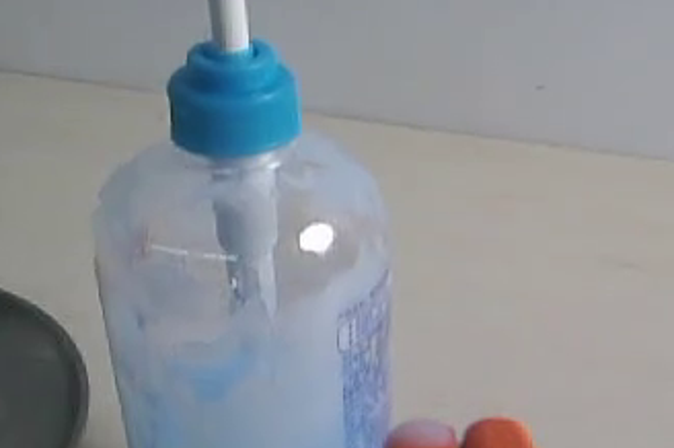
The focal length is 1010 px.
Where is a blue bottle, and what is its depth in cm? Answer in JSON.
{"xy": [241, 245], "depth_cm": 27.9}
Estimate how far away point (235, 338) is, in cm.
28.0
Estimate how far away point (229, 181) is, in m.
0.279
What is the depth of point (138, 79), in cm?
79.4
